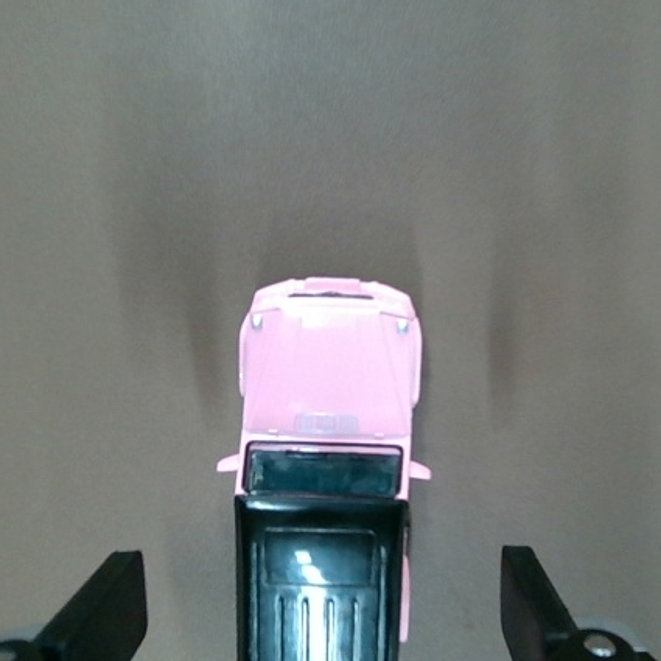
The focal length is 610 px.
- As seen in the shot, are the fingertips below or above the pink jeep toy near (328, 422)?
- below
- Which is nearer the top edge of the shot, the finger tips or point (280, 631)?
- the finger tips
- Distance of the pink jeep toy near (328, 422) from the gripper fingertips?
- 4.3 centimetres
